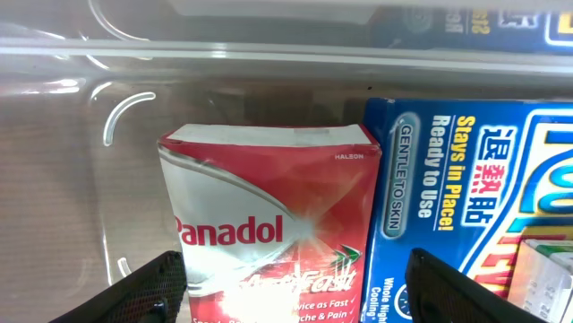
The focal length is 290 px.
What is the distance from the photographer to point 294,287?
9.9 centimetres

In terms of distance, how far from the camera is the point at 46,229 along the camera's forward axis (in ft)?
0.443

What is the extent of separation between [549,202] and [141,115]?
16.1cm

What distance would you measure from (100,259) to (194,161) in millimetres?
98

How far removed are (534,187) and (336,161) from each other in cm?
7.4

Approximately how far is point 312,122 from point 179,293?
0.082 metres

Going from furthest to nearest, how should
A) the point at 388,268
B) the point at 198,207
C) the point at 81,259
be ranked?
the point at 81,259 → the point at 388,268 → the point at 198,207

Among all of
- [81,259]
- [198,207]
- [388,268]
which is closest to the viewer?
[198,207]

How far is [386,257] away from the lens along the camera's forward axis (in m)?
0.106

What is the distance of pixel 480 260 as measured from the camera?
0.360 feet

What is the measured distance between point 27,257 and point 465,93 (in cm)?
21.6

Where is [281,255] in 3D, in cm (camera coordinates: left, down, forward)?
(0.2, 3.0, 9.5)

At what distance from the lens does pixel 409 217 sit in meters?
0.103

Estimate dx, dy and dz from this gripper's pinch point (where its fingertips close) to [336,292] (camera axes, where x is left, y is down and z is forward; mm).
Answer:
(-18, 13, 8)

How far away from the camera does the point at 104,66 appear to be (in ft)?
0.388

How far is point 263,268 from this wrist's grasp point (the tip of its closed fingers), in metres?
0.007

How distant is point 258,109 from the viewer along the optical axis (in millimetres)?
124

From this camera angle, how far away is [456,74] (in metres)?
0.123

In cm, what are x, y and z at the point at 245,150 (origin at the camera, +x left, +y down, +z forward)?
(1.2, -0.4, 8.5)

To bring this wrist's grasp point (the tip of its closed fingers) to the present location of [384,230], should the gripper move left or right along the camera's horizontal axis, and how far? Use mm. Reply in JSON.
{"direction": "right", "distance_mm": 35}

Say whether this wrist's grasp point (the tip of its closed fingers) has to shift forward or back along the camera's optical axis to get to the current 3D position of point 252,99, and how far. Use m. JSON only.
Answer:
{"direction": "forward", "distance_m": 0.028}

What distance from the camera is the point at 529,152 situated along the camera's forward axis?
0.098m

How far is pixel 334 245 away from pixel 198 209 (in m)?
0.045

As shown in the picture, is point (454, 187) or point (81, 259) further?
point (81, 259)

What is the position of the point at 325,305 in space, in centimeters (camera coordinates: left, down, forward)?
(-1.3, 5.1, 10.4)

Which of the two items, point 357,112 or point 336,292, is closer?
point 336,292
